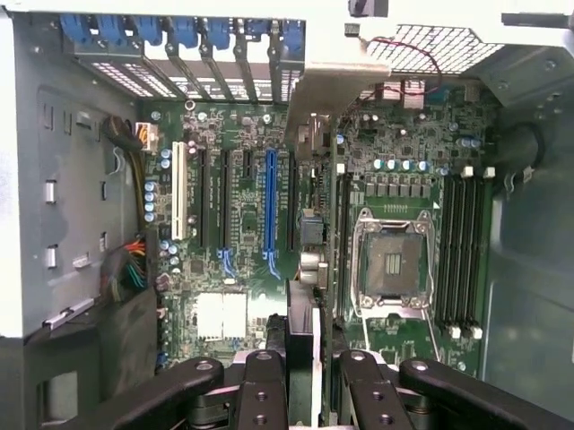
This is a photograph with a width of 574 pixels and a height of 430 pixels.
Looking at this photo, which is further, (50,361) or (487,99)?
(487,99)

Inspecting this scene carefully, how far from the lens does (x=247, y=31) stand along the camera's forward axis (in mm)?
207

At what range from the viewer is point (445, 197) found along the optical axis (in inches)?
12.81

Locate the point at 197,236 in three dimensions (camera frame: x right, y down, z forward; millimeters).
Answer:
(-81, 16, 325)

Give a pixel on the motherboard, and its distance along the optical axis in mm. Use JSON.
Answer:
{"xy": [242, 224], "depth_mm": 326}

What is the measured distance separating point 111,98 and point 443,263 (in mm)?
319

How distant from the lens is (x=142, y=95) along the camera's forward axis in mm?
299

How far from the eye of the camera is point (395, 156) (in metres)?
0.324

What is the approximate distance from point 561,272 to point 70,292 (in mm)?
333

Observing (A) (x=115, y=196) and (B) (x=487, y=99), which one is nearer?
(A) (x=115, y=196)

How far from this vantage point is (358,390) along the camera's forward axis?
0.280ft

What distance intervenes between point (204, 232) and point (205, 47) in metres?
0.163

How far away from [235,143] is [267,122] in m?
0.035

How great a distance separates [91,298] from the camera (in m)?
0.249

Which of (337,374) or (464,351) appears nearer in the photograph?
(337,374)

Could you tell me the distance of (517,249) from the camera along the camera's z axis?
294 millimetres

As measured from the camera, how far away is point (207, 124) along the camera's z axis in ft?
1.051

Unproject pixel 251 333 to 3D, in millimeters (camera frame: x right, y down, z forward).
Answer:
(-33, 108, 333)

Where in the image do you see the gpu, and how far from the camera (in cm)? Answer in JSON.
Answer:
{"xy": [302, 314], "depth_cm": 12.7}

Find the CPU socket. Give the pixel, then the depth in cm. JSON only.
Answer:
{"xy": [393, 263], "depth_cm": 33.1}
